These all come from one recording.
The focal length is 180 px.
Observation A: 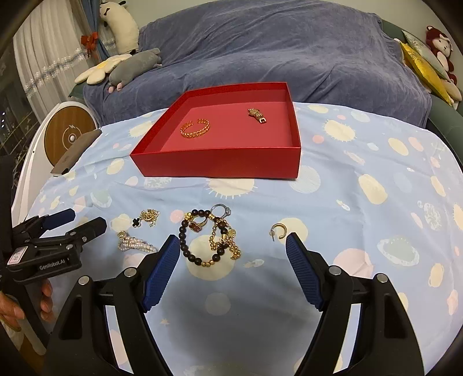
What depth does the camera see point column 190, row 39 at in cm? 94.2 centimeters
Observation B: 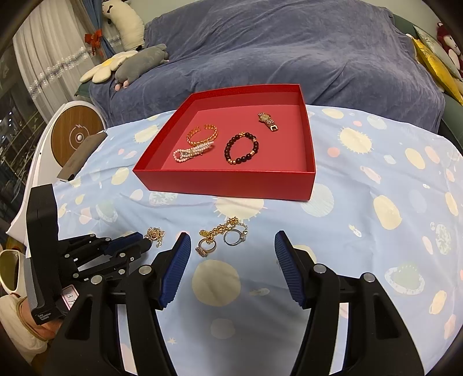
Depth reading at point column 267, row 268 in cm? 16.4 centimeters
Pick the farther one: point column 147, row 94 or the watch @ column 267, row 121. point column 147, row 94
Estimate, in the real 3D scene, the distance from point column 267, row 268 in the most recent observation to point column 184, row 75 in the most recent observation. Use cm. 91.3 centimeters
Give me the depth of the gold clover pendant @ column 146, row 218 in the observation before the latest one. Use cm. 21.3 centimeters
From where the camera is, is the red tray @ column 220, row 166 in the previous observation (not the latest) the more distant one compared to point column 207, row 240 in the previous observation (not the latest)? yes
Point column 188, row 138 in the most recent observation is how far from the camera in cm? 31.6 centimeters
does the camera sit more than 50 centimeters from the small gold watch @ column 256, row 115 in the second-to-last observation no
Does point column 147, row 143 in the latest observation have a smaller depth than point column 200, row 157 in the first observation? no
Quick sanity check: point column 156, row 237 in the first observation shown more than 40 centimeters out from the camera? no
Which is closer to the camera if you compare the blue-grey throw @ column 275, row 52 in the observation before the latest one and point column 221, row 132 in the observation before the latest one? point column 221, row 132 in the observation before the latest one
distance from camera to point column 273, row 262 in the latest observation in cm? 16.7 centimeters
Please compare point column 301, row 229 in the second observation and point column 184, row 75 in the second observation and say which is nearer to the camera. point column 301, row 229 in the second observation
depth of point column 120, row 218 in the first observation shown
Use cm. 22.1 centimeters
